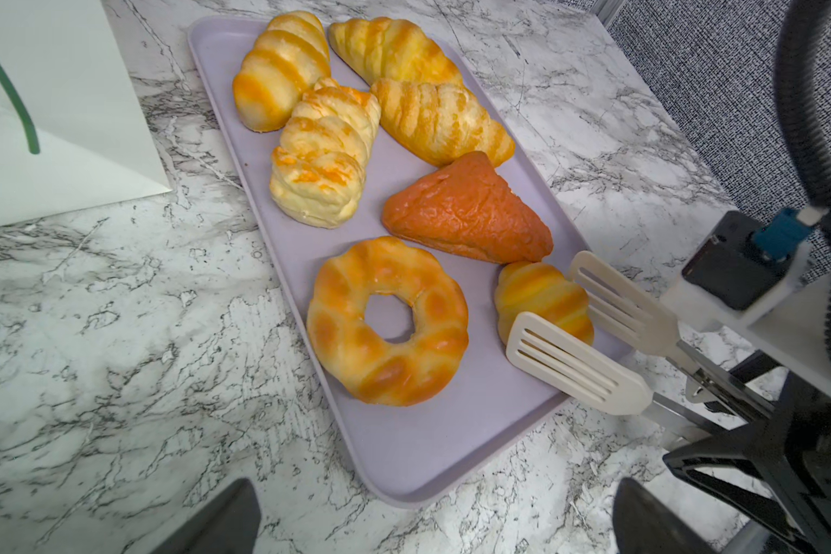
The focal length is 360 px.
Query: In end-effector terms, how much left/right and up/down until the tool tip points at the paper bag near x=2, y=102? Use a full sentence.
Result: To face the paper bag near x=2, y=102 head-on, the hand should translate 201 mm to the left and 85 mm up.
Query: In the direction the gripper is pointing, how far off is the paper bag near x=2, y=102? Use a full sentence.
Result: Along the gripper's pointing direction, the paper bag near x=2, y=102 lies ahead of the fingertips by 132 mm.
